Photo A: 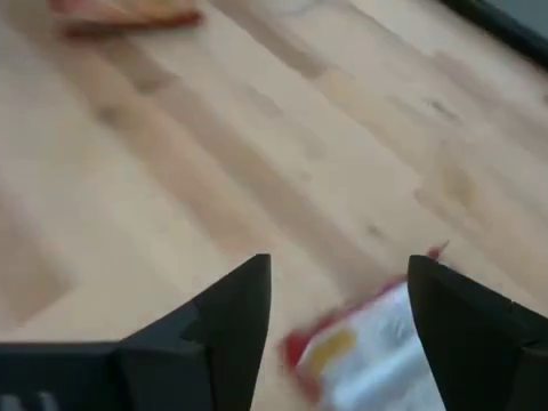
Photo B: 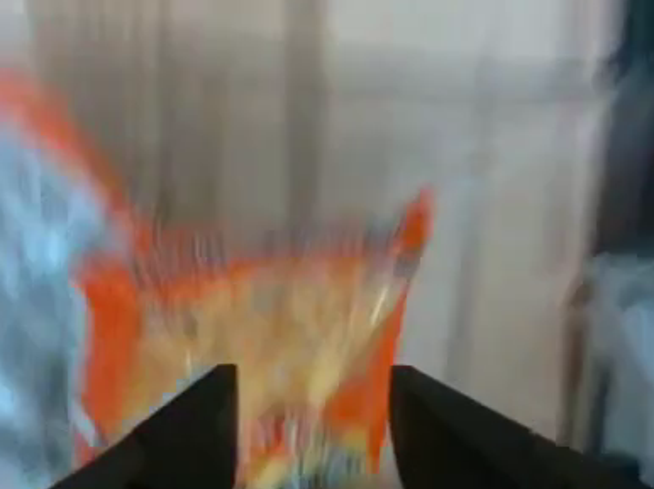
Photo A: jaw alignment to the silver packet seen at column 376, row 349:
3.0 cm to the right, 9.6 cm down.
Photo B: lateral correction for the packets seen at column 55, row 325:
8.4 cm to the left.
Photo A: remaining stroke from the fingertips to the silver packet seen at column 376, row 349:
7.4 cm.
